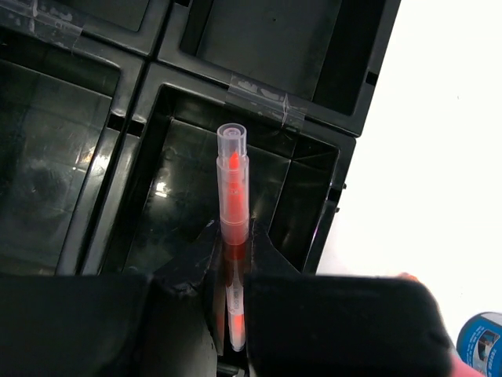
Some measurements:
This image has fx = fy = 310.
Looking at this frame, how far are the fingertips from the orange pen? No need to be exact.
0.06 metres.
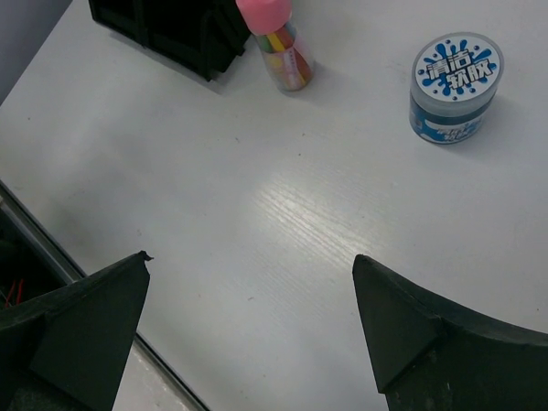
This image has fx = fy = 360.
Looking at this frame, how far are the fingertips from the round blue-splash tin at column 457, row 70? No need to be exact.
0.24 metres.
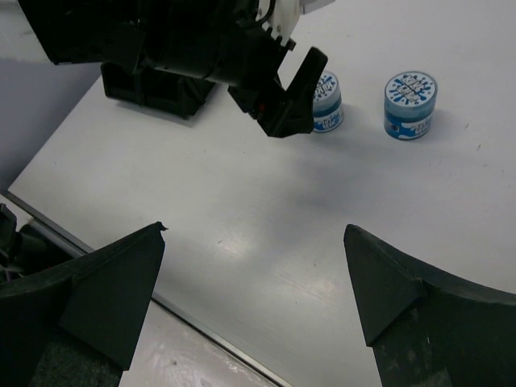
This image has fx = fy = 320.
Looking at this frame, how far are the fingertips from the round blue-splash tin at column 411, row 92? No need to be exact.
0.35 metres.
